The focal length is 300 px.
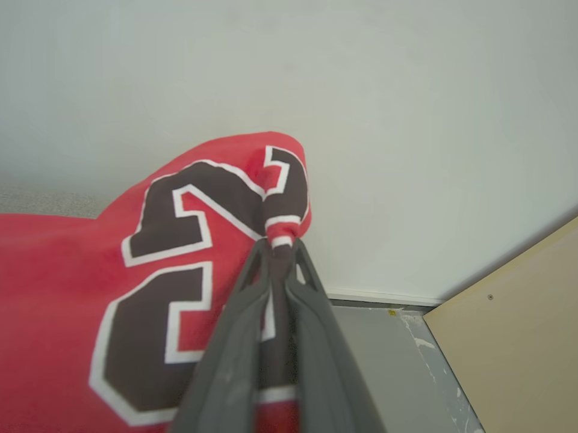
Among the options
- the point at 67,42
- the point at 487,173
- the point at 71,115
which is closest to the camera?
the point at 67,42

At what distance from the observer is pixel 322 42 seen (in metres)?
0.297

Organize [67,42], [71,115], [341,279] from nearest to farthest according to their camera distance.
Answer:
[67,42]
[71,115]
[341,279]

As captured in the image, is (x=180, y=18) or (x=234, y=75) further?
(x=234, y=75)

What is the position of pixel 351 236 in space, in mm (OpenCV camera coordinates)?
(103, 32, 486)

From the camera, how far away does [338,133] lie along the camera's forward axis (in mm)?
364

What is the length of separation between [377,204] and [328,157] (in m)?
0.124

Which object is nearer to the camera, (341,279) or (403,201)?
(403,201)

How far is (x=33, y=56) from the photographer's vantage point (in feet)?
0.821

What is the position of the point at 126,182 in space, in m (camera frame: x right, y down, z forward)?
(-0.188, -0.040, 0.342)

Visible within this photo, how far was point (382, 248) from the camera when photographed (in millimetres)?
524

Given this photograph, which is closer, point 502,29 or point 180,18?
point 180,18

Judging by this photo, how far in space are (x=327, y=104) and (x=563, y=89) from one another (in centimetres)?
32.1

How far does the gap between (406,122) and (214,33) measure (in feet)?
0.791

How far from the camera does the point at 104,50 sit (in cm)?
26.1

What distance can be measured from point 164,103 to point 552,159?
56.2 centimetres

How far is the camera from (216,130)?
1.078 ft

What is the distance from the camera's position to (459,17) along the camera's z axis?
309 millimetres

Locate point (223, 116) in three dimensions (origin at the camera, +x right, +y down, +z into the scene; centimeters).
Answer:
(-6.9, -10.6, 32.0)

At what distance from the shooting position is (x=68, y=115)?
28.6cm

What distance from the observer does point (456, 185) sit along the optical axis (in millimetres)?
463

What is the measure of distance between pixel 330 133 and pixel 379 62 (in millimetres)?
87

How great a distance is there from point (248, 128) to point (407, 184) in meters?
0.249
